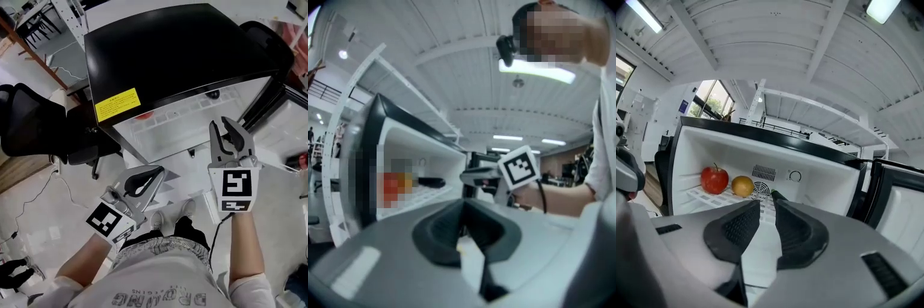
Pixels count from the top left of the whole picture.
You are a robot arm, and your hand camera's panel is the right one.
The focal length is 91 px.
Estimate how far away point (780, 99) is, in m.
0.875
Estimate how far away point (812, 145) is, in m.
0.136
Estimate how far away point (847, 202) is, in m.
0.130
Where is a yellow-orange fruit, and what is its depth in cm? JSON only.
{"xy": [743, 185], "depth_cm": 24.0}
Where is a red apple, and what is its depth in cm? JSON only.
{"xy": [713, 179], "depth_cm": 20.8}
